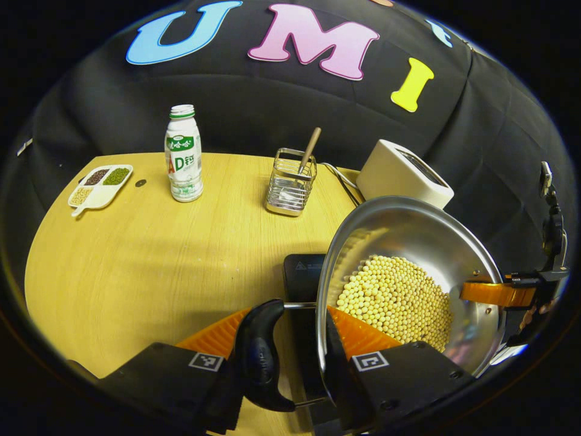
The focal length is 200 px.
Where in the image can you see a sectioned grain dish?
[100, 186]

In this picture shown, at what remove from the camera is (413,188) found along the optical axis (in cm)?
31.5

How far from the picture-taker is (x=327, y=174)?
0.543m

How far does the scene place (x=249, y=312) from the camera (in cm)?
11.0

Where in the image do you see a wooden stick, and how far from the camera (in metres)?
(310, 149), 0.362 metres

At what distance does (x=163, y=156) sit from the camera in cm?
44.1

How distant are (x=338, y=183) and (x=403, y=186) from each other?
20.4cm

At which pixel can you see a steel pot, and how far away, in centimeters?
(416,241), 22.0 centimeters

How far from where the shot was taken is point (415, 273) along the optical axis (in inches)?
8.04

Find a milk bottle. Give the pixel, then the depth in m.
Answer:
(184,162), 0.280 m

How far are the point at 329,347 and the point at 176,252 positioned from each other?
10.63 inches

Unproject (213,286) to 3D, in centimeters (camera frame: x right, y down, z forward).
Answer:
(-10.7, 10.7, 24.0)

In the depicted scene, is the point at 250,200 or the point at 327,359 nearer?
the point at 327,359

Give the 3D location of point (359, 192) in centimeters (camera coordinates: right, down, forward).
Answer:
(18.8, -7.8, 49.9)

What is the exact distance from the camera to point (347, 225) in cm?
15.3

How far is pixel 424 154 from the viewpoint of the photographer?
29.21 inches

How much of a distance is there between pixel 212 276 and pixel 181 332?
4.17 inches

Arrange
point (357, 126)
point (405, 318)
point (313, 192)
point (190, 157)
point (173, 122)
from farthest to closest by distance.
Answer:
point (357, 126) → point (313, 192) → point (190, 157) → point (173, 122) → point (405, 318)

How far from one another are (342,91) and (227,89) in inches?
13.99

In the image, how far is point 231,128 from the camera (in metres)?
0.512

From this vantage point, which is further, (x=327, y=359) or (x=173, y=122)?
(x=173, y=122)
